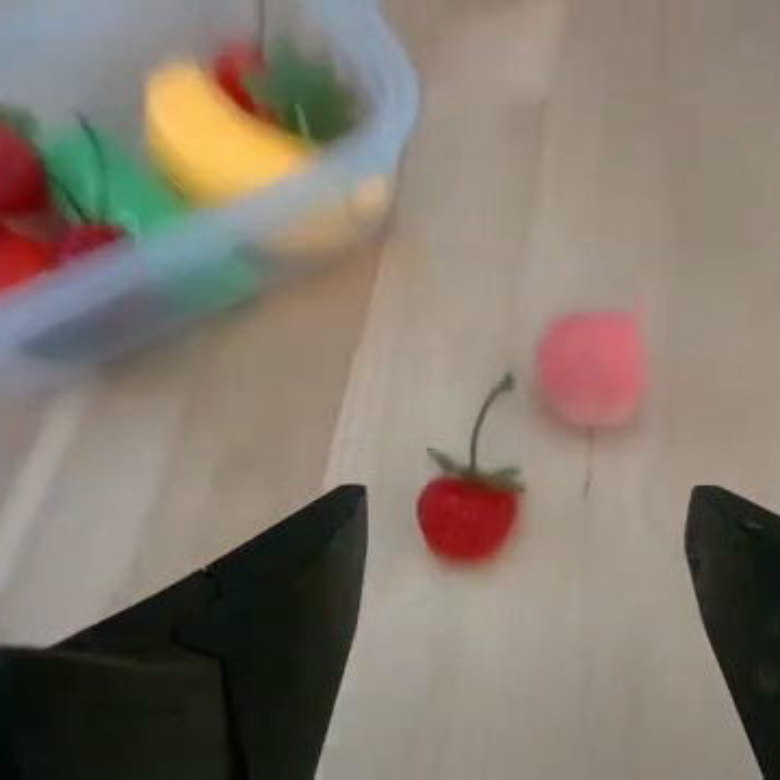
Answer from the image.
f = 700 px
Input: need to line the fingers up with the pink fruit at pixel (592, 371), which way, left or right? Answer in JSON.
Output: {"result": "right"}
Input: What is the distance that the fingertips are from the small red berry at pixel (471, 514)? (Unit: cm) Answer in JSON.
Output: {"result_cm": 6.9}
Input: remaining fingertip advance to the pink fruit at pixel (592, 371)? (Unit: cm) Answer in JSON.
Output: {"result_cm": 8.0}
